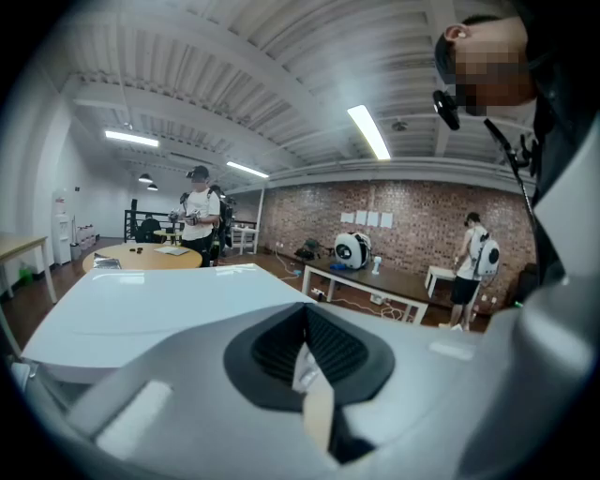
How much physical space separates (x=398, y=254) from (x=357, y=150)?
91.11 inches

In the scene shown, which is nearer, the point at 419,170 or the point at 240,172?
the point at 419,170

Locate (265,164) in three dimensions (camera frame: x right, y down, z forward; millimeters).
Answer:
(-1146, -2207, 4150)

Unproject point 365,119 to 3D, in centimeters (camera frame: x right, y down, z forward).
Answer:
(64.7, -117.6, 114.4)

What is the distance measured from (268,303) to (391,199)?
10.000ft

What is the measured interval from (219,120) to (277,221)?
3.152 metres

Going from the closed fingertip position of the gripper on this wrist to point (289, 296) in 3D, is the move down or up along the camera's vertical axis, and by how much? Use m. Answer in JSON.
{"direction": "down", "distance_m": 0.066}

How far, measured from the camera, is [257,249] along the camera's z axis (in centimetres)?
458.2

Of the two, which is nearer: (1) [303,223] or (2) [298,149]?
(2) [298,149]

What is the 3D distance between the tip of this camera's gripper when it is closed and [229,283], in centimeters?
21.8

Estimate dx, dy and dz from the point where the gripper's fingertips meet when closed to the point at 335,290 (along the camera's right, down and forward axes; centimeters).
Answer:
(58.9, 95.9, 230.1)

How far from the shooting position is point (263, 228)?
4.937 metres

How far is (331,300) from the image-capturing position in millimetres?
2028

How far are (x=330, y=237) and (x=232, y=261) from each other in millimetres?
2442

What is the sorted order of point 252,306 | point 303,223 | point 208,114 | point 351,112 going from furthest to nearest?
point 303,223, point 208,114, point 351,112, point 252,306

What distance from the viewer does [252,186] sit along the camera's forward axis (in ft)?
16.025

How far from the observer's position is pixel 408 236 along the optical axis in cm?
229.0

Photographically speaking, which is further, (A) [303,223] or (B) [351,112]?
(A) [303,223]

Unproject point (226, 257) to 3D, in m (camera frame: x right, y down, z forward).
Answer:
(-1.970, 0.609, 3.409)

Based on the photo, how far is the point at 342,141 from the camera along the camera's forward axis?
88.37 inches

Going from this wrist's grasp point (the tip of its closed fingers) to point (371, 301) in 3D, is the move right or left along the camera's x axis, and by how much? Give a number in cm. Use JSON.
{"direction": "right", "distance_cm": 113.1}

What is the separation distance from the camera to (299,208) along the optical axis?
3990mm

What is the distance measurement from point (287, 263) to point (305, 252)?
26.84 inches

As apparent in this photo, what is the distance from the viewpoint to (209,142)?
9.177ft

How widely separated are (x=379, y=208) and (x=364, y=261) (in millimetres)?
1685

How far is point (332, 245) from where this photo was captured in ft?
10.748

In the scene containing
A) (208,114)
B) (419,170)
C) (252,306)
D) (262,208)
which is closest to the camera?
(252,306)
